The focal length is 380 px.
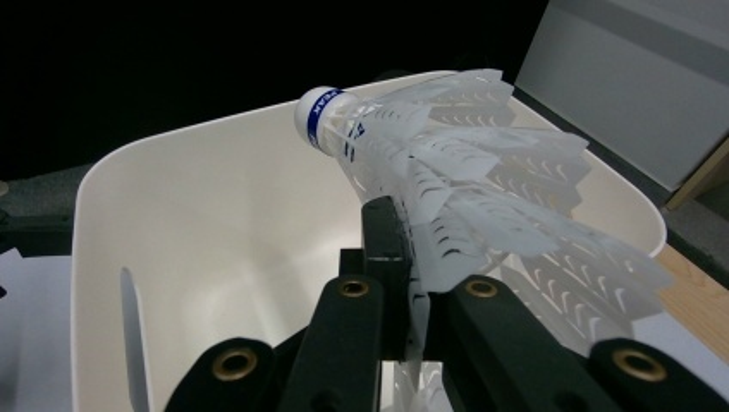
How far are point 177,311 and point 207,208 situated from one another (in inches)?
3.08

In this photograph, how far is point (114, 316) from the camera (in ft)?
0.541

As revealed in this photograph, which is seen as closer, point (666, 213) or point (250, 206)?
point (250, 206)

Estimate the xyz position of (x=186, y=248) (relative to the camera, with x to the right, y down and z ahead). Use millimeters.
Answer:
(-124, 30, 260)

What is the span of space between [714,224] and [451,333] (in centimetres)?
162.0

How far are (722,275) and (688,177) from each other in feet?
1.007

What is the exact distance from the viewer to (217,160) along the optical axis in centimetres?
23.3

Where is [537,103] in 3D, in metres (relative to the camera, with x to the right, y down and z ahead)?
(0.683, -0.401, 1.466)

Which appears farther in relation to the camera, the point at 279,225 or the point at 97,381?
the point at 279,225

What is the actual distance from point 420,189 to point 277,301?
236 mm

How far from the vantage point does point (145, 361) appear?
0.185 m

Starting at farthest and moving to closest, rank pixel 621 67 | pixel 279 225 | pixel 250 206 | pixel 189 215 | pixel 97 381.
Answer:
pixel 621 67 > pixel 279 225 > pixel 250 206 > pixel 189 215 > pixel 97 381

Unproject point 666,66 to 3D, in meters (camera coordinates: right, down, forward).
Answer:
(0.880, -0.406, 1.079)

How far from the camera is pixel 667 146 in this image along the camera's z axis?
45.99 inches

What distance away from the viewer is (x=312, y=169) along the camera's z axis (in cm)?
27.8

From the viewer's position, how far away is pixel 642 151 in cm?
123.6

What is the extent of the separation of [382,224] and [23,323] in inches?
13.17

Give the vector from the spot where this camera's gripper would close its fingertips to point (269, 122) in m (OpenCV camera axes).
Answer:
(-0.068, -0.058, 0.120)

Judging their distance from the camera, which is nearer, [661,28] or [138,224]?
[138,224]

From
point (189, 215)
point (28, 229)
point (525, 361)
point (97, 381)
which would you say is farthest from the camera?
point (189, 215)

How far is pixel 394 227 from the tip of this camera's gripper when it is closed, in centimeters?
2.6

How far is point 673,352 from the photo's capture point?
0.286 metres

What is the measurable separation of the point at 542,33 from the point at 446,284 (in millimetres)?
1547

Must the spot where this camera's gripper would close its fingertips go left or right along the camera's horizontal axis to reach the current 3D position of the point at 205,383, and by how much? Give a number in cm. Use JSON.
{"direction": "left", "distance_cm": 3.1}

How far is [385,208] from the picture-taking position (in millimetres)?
94

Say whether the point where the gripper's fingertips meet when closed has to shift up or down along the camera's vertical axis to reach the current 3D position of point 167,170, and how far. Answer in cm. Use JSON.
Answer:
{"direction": "up", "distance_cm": 2.7}

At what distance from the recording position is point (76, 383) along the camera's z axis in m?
0.120
